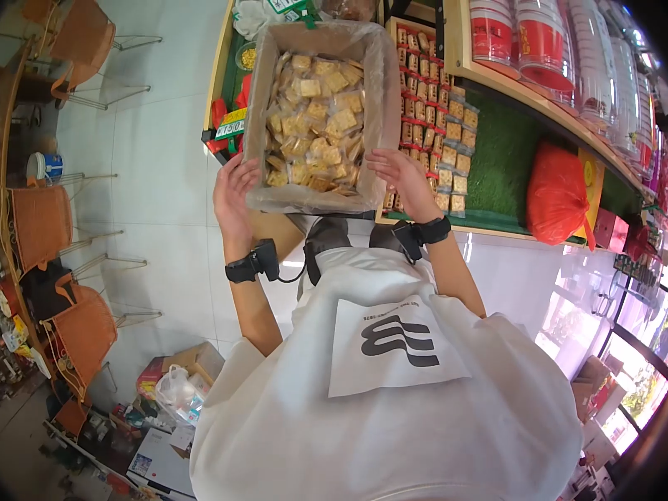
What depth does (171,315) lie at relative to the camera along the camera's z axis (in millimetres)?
1506

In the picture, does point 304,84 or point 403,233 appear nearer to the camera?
point 403,233

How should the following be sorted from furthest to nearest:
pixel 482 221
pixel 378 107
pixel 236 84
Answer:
pixel 482 221
pixel 236 84
pixel 378 107

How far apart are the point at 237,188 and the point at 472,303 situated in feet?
1.497

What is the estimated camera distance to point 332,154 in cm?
67.0

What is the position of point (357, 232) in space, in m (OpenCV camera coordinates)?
(0.125, -0.094, 1.355)

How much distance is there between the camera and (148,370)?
1.405m

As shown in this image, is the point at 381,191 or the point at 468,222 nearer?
the point at 381,191

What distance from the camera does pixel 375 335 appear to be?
30.2 centimetres

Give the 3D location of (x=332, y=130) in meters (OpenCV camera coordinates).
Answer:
(0.001, -0.328, 0.647)

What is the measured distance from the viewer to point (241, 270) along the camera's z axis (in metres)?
0.389

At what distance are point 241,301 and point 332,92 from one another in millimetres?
576

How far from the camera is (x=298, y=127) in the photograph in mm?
616

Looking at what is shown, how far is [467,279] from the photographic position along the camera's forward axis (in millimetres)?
386

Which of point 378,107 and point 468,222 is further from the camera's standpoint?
point 468,222

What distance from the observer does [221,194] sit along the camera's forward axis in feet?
1.153

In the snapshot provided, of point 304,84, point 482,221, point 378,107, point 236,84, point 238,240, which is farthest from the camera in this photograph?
point 482,221

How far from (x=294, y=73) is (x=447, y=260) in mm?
608

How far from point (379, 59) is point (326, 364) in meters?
0.612

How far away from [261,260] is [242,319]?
10.8 centimetres

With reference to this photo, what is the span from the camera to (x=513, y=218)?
80.9cm

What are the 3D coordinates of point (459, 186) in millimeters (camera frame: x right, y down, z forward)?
(414, -205, 747)

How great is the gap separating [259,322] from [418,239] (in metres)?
0.305
